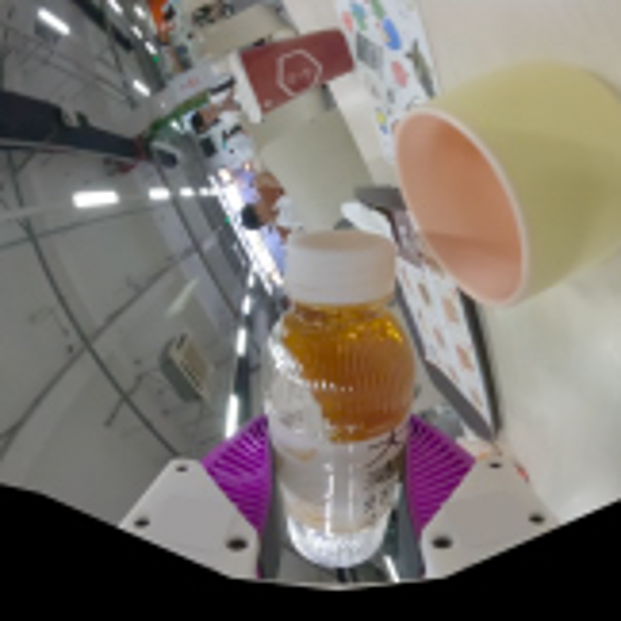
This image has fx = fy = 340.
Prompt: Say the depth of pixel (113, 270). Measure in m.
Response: Roughly 4.57 m from the viewpoint.

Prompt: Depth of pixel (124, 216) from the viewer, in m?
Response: About 5.30 m from the camera.

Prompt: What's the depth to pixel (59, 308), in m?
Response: Somewhere near 3.15 m.

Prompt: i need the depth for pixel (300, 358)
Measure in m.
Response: Estimated at 0.10 m.

